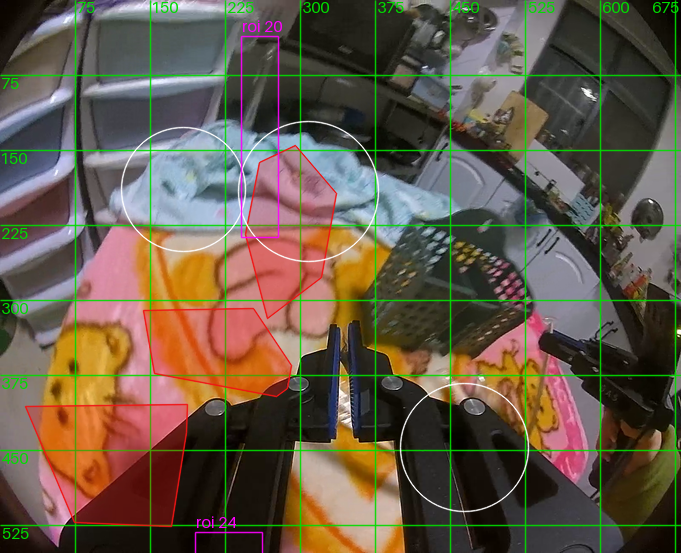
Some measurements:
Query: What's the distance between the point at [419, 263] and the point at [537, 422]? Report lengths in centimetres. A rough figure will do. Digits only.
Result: 35
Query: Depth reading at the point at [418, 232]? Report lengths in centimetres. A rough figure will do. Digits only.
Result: 22
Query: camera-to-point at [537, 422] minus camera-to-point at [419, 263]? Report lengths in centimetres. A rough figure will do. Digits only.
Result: 6
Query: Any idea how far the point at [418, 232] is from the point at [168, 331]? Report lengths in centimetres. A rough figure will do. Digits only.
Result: 24
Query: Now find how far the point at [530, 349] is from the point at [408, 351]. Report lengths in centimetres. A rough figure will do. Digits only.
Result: 31
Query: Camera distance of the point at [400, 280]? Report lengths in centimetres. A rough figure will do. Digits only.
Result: 24
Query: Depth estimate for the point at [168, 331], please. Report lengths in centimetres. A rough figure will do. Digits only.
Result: 19
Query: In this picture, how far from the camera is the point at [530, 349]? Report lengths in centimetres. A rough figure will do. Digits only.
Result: 39
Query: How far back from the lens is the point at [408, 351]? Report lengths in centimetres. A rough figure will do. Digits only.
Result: 28
